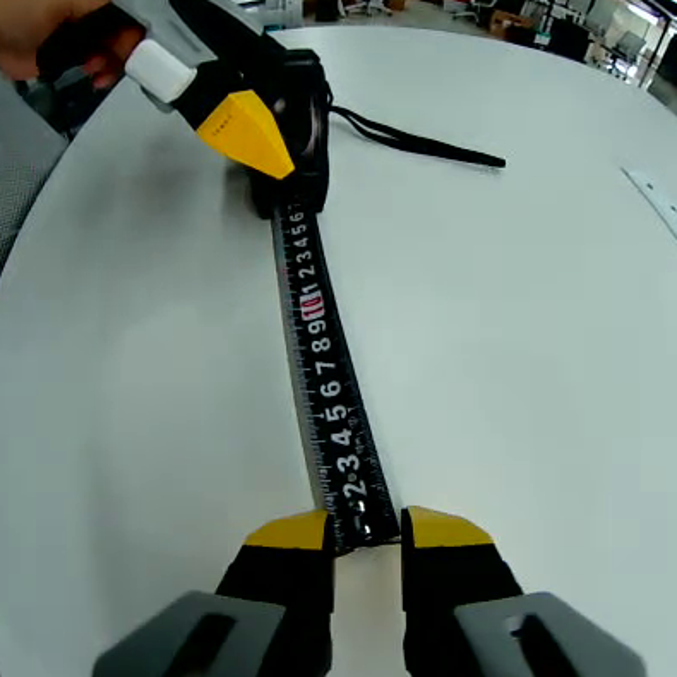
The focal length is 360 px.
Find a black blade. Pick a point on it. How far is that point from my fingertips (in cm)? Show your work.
Where the fingertips would meet: pixel (381, 505), depth: about 12.5 cm
Black blade: pixel (328, 376), depth: about 14.0 cm
Ahead = object depth - fingertip depth = 14.0 - 12.5 = 1.5 cm
Right of the fingertips: about -2.0 cm
Down from the fingertips: about -4.8 cm
Distance = sqrt(ahead^2 + right^2 + down^2) = sqrt(1.5^2 + (-2.0)^2 + (-4.8)^2) = 5.4 cm
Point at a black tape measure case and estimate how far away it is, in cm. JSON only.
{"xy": [292, 96], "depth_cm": 14.5}
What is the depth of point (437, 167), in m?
0.229
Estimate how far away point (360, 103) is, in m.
0.271
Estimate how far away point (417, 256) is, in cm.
18.7
